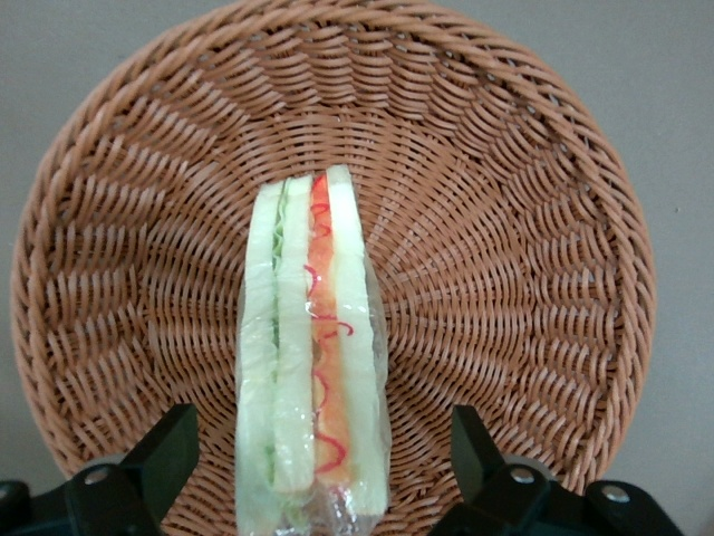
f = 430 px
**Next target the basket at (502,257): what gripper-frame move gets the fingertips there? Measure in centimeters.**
Right 9.0 centimetres; up 4.9 centimetres; forward 8.1 centimetres.

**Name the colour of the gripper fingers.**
Black

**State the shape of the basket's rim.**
Round

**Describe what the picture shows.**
A plastic-wrapped sandwich with white bread and green and orange-red layers lies in a brown woven basket on a grey surface, with two black gripper fingers at the bottom edge.

